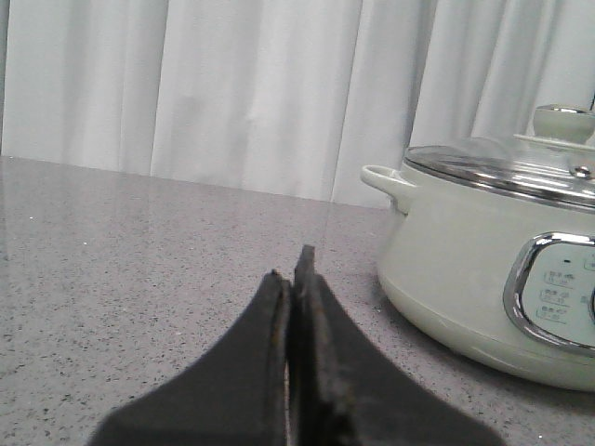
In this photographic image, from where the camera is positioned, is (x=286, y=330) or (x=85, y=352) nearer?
(x=286, y=330)

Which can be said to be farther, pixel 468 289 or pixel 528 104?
pixel 528 104

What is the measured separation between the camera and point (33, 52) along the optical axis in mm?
730

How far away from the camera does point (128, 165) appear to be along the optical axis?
782 millimetres

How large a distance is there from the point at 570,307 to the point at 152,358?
26.2cm

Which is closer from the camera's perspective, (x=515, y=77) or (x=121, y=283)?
(x=121, y=283)

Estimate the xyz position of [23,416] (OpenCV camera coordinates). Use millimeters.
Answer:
(-139, 108, 231)

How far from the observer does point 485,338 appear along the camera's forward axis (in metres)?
0.309

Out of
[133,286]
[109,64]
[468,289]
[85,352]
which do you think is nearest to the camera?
[85,352]

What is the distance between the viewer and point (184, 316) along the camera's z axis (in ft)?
1.149

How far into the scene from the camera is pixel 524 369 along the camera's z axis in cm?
30.3

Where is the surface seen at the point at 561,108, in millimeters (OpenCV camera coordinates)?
(206, -74, 361)

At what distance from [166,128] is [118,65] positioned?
122 millimetres

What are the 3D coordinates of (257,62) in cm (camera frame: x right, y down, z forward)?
(-6.6, -22.7, 74.2)

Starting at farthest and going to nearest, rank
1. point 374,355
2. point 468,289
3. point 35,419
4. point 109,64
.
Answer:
point 109,64 > point 468,289 > point 35,419 > point 374,355

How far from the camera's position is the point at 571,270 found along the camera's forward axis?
278 millimetres

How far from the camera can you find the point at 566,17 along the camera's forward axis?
714 millimetres

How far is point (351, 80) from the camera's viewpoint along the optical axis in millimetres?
743

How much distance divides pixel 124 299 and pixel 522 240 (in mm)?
293

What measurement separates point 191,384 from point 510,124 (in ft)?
2.669

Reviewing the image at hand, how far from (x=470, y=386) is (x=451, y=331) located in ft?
0.123

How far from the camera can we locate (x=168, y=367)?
11.29 inches

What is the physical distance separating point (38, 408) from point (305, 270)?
0.198 meters
